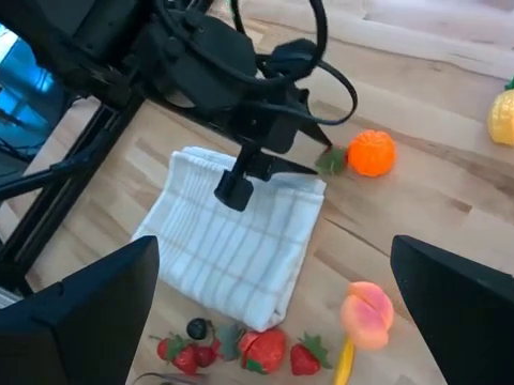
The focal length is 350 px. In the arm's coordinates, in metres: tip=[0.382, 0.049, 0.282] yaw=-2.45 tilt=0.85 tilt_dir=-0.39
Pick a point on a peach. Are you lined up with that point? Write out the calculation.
Peach: pixel (366, 306)
Going straight down, the gripper lands at: (397, 301)
Offset right in the picture ≈ -0.023 m
Offset up in the picture ≈ -0.006 m
Picture right, in the arm's axes = (cos(yaw), sin(yaw)) = (cos(-2.45), sin(-2.45)) = (-0.770, -0.638)
Picture up, in the arm's axes = (-sin(yaw), cos(yaw)) = (0.638, -0.770)
Move = offset right · picture right + offset up · picture up = -0.023 · (-0.770, -0.638) + (-0.006) · (0.638, -0.770) = (0.014, 0.019) m
Target = tip + move = (0.382, 0.049) + (0.014, 0.019) = (0.396, 0.068) m
Distance to move = √(0.014² + 0.019²) = 0.024 m
Lined up (within 0.02 m)? 0.024 ≥ 0.02, so no
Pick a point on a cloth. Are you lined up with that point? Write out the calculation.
Cloth: pixel (230, 251)
Going straight down, the gripper lands at: (397, 301)
Offset right in the picture ≈ -0.175 m
Offset up in the picture ≈ 0.059 m
Picture right, in the arm's axes = (cos(yaw), sin(yaw)) = (cos(-2.45), sin(-2.45)) = (-0.770, -0.638)
Picture up, in the arm's axes = (-sin(yaw), cos(yaw)) = (0.638, -0.770)
Move = offset right · picture right + offset up · picture up = -0.175 · (-0.770, -0.638) + 0.059 · (0.638, -0.770) = (0.172, 0.066) m
Target = tip + move = (0.382, 0.049) + (0.172, 0.066) = (0.554, 0.115) m
Distance to move = √(0.172² + 0.066²) = 0.184 m
Lined up (within 0.02 m)? 0.184 ≥ 0.02, so no
